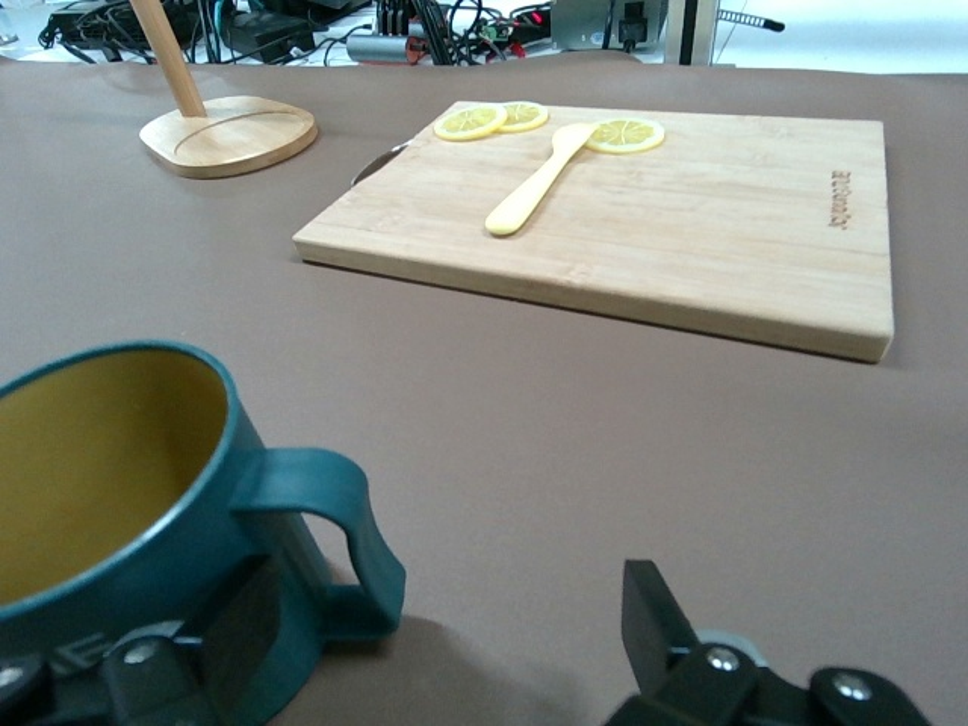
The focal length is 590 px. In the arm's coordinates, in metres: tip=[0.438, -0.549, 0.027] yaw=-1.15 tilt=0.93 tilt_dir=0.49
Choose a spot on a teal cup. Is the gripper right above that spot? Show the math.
Teal cup: at (142, 487)
Where the gripper would land: (469, 644)
Offset right in the picture ≈ -0.093 m
Offset up in the picture ≈ 0.029 m
Picture right, in the arm's axes = (cos(yaw), sin(yaw)) = (cos(-1.15), sin(-1.15)) = (0.408, -0.913)
Picture up, in the arm's axes = (-sin(yaw), cos(yaw)) = (0.913, 0.408)
Move = offset right * picture right + offset up * picture up = -0.093 * (0.408, -0.913) + 0.029 * (0.913, 0.408) = (-0.011, 0.097) m
Target = tip + move = (0.438, -0.549) + (-0.011, 0.097) = (0.427, -0.452) m
Length of the move = sqrt((-0.011)^2 + 0.097^2) = 0.098 m
Lined up (within 0.02 m)? 0.098 >= 0.02, so no
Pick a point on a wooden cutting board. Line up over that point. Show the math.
Wooden cutting board: at (741, 230)
Where the gripper would land: (469, 644)
Offset right in the picture ≈ 0.150 m
Offset up in the picture ≈ 0.207 m
Picture right, in the arm's axes = (cos(yaw), sin(yaw)) = (cos(-1.15), sin(-1.15)) = (0.408, -0.913)
Picture up, in the arm's axes = (-sin(yaw), cos(yaw)) = (0.913, 0.408)
Move = offset right * picture right + offset up * picture up = 0.150 * (0.408, -0.913) + 0.207 * (0.913, 0.408) = (0.250, -0.052) m
Target = tip + move = (0.438, -0.549) + (0.250, -0.052) = (0.688, -0.601) m
Length of the move = sqrt(0.250^2 + (-0.052)^2) = 0.255 m
Lined up before moving (within 0.02 m)? 0.255 >= 0.02, so no
